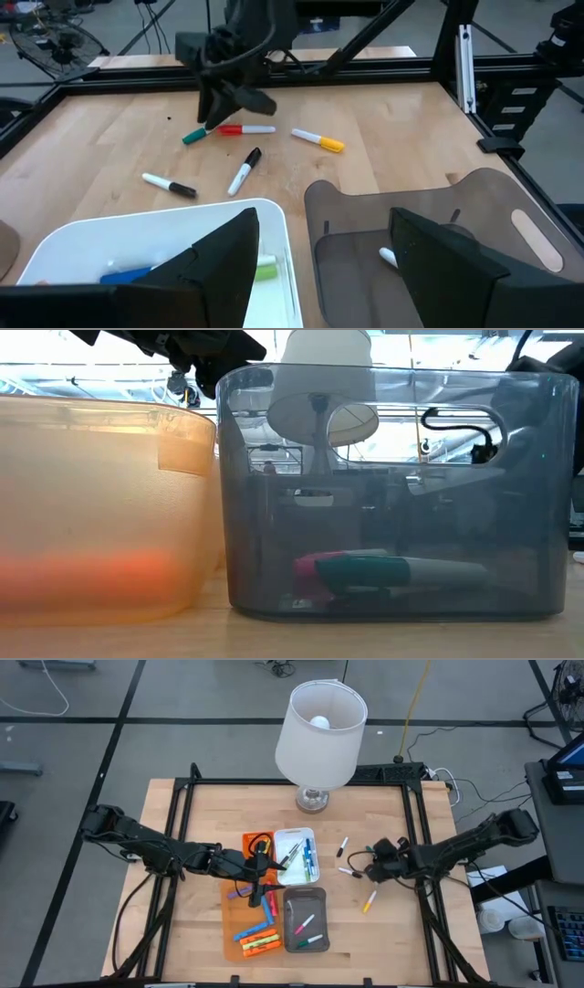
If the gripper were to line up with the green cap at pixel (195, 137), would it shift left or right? left
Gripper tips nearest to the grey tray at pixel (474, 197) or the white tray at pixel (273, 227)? white tray
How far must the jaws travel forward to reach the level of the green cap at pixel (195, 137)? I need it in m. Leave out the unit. 0.340
